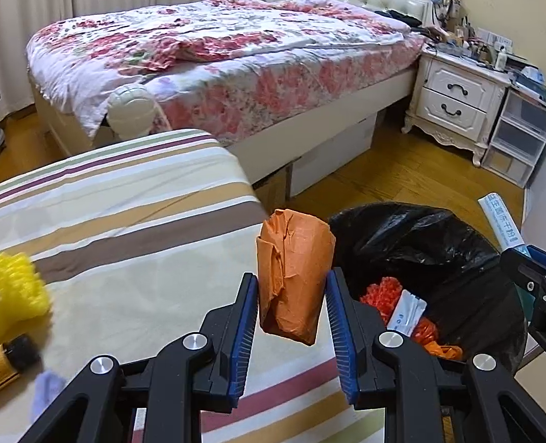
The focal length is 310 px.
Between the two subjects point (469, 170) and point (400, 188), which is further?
point (469, 170)

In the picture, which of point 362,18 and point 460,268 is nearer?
point 460,268

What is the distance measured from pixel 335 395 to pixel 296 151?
3.054ft

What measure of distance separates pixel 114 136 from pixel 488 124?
173.5 cm

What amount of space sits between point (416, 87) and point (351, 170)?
2.303 feet

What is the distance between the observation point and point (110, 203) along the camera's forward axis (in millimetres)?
262

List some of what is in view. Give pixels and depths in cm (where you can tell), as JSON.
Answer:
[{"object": "floral bed", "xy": [226, 56], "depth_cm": 67.4}, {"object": "white nightstand", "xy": [461, 97], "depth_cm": 138.4}, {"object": "bluish scrap", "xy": [47, 390]}, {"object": "bin", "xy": [430, 234], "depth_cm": 36.6}, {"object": "white packet", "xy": [407, 308], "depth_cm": 34.4}, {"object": "crumpled orange paper wad", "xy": [294, 270], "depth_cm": 11.5}]

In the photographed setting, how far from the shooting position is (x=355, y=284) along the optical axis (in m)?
0.404

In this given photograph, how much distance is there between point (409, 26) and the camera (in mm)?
1422

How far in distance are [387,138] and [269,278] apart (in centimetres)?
178.6

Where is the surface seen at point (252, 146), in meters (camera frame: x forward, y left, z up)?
(0.838, 0.057, 0.204)

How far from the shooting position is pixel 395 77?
1.338m

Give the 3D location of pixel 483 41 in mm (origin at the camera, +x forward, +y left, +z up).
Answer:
(1380, -1302, 1116)

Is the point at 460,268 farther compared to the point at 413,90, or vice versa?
the point at 413,90

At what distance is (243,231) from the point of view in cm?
24.7

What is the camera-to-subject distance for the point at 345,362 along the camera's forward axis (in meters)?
0.075

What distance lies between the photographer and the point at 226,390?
6.6cm

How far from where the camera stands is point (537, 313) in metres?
0.096
